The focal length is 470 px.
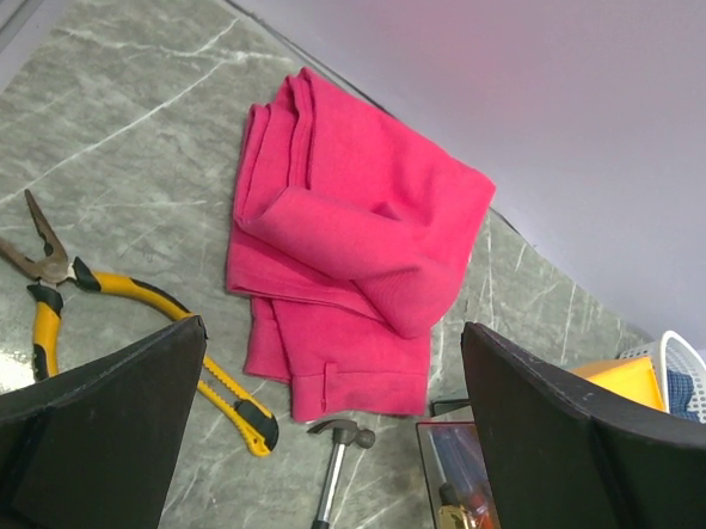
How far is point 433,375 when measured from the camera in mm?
526

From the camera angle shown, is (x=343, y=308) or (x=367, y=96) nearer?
(x=343, y=308)

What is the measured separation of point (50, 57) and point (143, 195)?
12.2 cm

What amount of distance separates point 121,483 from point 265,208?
328 mm

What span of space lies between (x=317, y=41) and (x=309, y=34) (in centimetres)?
1.1

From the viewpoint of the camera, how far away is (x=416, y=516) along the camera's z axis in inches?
18.06

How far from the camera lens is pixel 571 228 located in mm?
709

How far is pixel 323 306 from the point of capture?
428mm

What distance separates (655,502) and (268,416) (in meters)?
0.35

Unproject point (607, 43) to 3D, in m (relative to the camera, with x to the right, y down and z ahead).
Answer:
(0.246, -0.214, 0.453)

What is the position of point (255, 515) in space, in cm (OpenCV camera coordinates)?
(-7.7, 19.8, 36.1)

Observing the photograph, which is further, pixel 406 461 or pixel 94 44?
pixel 406 461

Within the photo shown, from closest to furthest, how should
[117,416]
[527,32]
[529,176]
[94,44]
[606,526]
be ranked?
1. [606,526]
2. [117,416]
3. [94,44]
4. [527,32]
5. [529,176]

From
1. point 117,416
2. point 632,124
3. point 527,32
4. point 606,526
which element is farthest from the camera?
point 632,124

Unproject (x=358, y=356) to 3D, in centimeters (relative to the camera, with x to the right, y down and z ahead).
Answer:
(0.5, 8.6, 43.5)

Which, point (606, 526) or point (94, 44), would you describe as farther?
point (94, 44)

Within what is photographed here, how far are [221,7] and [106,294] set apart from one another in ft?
1.04

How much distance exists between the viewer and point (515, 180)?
65.0 cm

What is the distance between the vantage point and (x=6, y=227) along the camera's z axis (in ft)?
1.01

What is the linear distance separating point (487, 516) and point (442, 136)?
44.3 cm

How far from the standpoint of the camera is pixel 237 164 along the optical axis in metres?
0.44

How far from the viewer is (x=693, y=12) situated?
414mm

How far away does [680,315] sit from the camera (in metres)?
0.84
